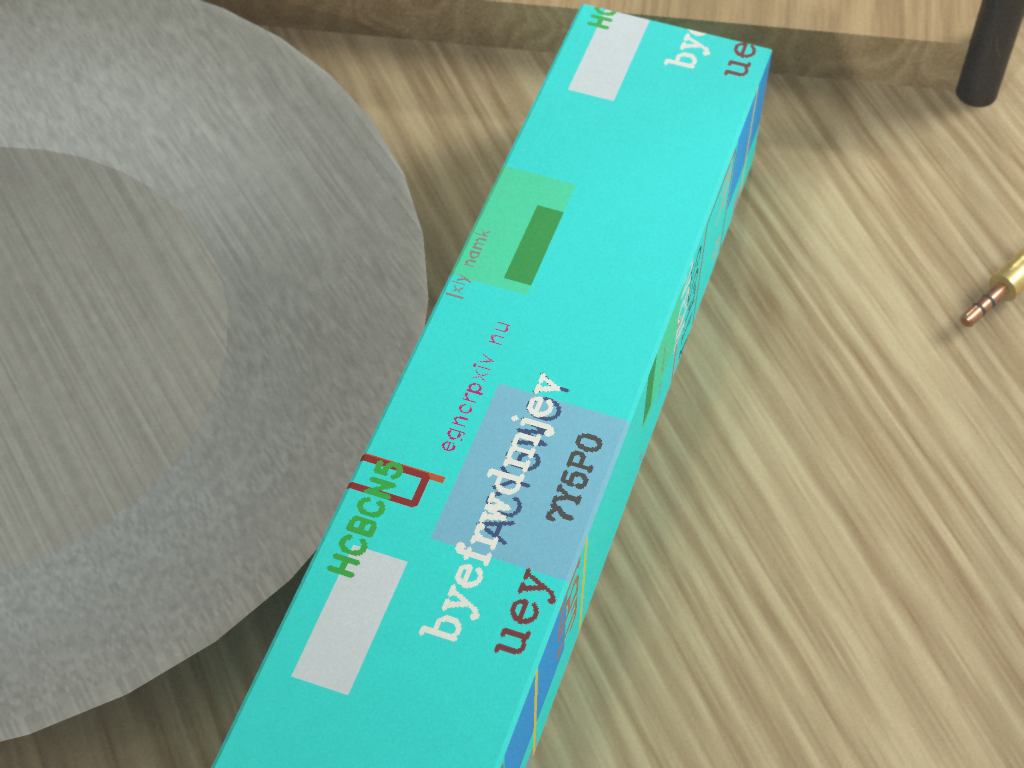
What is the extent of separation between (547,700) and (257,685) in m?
0.058

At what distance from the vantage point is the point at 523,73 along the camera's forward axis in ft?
1.392

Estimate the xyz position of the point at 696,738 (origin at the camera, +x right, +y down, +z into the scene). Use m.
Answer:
(0.035, 0.068, 0.320)

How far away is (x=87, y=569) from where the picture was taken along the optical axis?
332mm

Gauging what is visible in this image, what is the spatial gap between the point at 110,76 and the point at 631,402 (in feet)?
0.550

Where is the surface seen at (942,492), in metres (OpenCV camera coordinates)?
(0.090, 0.023, 0.352)

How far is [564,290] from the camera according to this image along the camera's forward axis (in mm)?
336

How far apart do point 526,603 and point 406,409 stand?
4.7cm

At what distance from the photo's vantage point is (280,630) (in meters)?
0.292

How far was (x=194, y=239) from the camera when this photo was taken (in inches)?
15.23

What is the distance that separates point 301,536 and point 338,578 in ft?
0.092

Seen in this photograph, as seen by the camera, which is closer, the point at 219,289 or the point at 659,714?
the point at 659,714

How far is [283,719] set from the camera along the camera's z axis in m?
0.282

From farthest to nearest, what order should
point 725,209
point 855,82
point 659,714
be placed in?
point 855,82 > point 725,209 > point 659,714

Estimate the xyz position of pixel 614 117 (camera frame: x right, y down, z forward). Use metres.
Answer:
(0.022, -0.058, 0.363)

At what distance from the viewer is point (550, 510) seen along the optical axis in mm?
306

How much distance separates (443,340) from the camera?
0.328 m

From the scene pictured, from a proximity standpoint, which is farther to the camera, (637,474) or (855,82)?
(855,82)

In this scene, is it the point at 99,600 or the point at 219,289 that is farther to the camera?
the point at 219,289

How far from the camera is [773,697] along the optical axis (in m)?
0.325

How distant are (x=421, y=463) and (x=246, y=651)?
0.055 metres

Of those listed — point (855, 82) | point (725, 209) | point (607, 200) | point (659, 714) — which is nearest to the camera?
point (659, 714)
